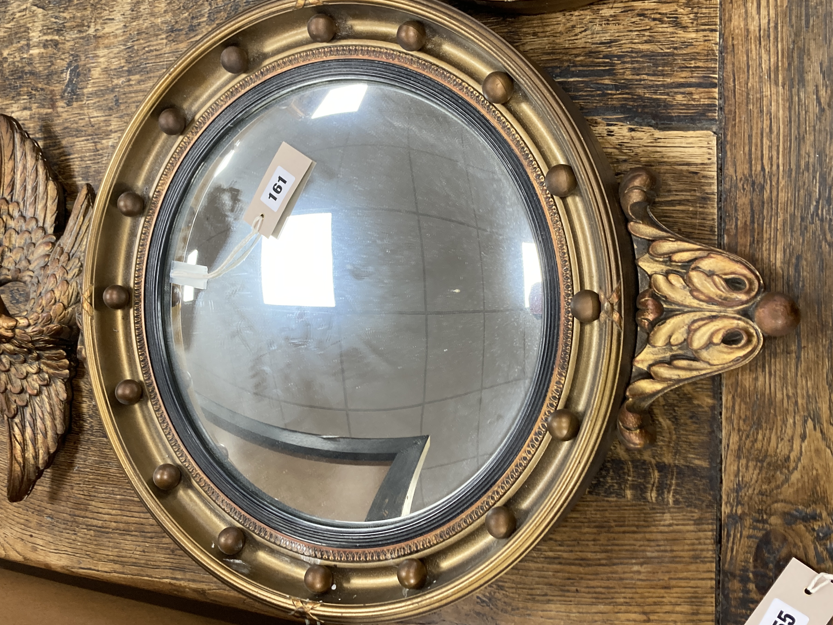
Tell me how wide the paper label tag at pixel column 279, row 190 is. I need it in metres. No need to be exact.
Maybe 0.03 m.
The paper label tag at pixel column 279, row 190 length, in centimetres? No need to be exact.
Probably 7 cm.
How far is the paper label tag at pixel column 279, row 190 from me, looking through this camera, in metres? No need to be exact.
0.66 m, roughly.
